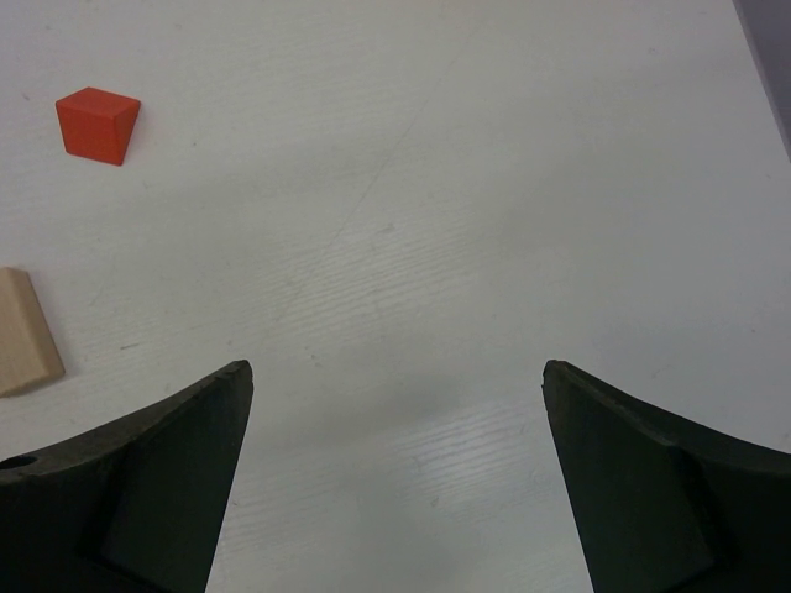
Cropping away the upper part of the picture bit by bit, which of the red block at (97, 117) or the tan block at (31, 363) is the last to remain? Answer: the tan block
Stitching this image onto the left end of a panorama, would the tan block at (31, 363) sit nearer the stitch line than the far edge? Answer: no
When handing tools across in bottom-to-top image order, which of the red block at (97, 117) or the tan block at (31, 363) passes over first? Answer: the tan block
